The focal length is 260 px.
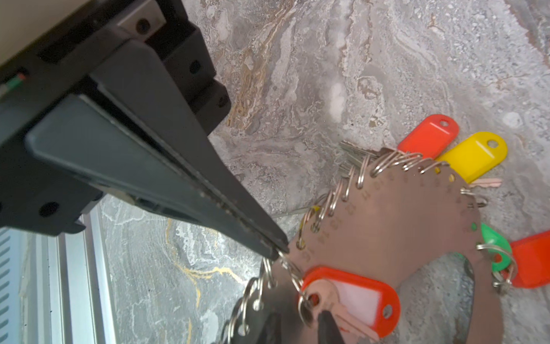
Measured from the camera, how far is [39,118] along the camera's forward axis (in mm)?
82

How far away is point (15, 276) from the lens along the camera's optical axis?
257 millimetres

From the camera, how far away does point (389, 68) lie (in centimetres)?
19.3

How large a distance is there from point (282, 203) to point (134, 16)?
128mm

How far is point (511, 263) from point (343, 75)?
0.16 metres

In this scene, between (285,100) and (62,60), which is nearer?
(62,60)

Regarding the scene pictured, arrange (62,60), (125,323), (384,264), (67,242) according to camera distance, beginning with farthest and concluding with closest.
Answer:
(67,242) → (125,323) → (384,264) → (62,60)

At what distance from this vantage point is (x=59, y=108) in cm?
8.2

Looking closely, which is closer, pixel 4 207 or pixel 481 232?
pixel 4 207

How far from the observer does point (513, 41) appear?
0.17 meters

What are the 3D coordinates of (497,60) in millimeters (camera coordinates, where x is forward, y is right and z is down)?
(166, 153, -72)

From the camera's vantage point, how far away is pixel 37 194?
0.323ft

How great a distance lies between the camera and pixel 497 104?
6.19 inches

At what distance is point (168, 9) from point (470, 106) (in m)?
0.18

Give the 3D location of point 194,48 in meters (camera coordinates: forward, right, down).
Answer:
(0.124, -0.036, -0.053)

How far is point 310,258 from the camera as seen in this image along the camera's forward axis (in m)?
0.11

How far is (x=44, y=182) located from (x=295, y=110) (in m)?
0.16

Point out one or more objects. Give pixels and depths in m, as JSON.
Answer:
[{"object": "red tag", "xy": [359, 304], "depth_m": 0.108}]
